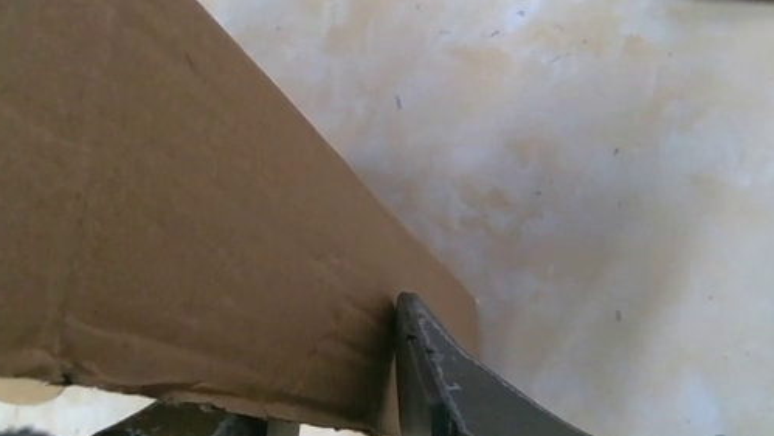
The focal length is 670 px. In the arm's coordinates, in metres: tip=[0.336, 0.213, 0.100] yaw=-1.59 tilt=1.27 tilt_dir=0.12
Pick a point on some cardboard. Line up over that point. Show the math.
Cardboard: at (31, 194)
Where the gripper would land: (460, 363)
Error right in the image: about 0.010 m (measured in the arm's xy plane; from this camera angle, the point appears left of the landing spot)
Error up in the image: about -0.011 m (measured in the arm's xy plane; from this camera angle, the point appears above the landing spot)
Image right, in the arm's axes = (cos(yaw), sin(yaw)) = (cos(-1.59), sin(-1.59)) = (-0.019, -1.000)
Image up, in the arm's axes = (-sin(yaw), cos(yaw)) = (1.000, -0.019)
Move = error right * image right + error up * image up = 0.010 * (-0.019, -1.000) + (-0.011) * (1.000, -0.019) = (-0.011, -0.010) m
New position = tip + move = (0.336, 0.213) + (-0.011, -0.010) = (0.325, 0.203) m
Distance to move = sqrt((-0.011)^2 + (-0.010)^2) = 0.015 m
Lined up before moving (within 0.02 m)? 0.015 < 0.02, so yes
